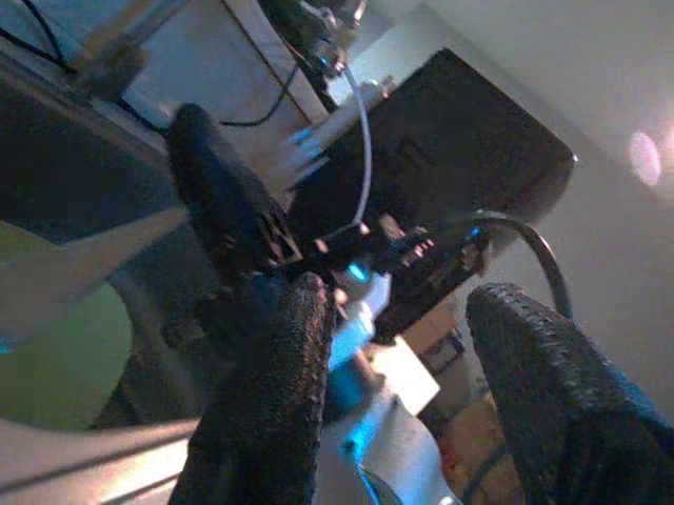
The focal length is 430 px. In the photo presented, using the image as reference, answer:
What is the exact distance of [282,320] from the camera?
0.081 m

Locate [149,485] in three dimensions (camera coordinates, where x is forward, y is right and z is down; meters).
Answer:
(0.229, -0.102, 0.123)

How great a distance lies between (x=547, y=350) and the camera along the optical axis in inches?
2.80

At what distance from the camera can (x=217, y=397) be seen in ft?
0.222

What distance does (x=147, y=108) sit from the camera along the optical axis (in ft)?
1.868

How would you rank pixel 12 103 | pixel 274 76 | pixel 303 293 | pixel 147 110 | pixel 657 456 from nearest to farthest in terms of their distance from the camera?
pixel 657 456, pixel 303 293, pixel 12 103, pixel 147 110, pixel 274 76

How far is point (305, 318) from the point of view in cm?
8.1

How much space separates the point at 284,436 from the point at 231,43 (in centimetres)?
68.1

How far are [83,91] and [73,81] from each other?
1.3 cm

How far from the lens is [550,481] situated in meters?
0.066

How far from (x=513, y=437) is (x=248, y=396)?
4.8 centimetres

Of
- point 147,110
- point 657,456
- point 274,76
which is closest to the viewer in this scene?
point 657,456

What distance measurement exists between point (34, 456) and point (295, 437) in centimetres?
18.9

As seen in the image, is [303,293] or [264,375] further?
[303,293]

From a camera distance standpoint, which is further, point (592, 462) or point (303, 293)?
point (303, 293)

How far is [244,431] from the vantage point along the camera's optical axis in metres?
0.060

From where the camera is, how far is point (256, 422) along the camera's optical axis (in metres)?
0.061

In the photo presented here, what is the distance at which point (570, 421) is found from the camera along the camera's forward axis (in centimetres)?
6.2

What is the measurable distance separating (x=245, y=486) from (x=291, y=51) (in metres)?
0.690

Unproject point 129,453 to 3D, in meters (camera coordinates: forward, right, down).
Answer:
(0.231, -0.113, 0.107)

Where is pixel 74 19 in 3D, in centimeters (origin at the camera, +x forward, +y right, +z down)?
(44.6, -27.9, -25.1)

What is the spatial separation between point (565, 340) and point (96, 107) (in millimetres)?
537
